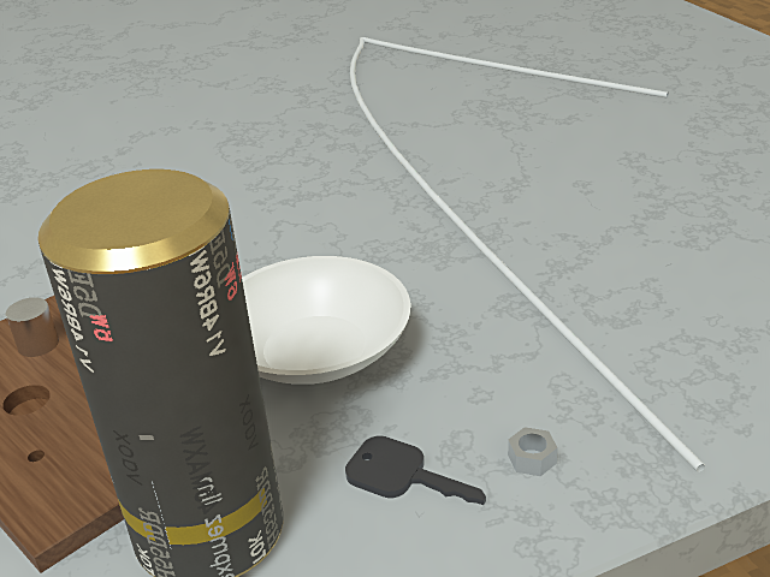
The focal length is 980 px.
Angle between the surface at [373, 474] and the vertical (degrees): 90
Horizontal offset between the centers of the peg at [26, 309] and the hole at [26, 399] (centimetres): 3.8
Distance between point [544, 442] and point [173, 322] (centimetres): 16.2
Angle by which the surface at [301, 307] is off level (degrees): 38
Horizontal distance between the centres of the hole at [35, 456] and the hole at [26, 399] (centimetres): 3.6
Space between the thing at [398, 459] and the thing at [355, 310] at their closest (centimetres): 2.7
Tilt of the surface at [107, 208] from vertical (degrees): 90
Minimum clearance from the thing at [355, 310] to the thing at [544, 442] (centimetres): 6.1
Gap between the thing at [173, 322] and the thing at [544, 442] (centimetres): 8.7
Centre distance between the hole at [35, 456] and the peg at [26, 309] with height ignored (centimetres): 7.4
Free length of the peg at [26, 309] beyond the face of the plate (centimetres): 1.9
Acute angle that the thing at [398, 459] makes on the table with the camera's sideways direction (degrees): 29
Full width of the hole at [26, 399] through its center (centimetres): 1.9
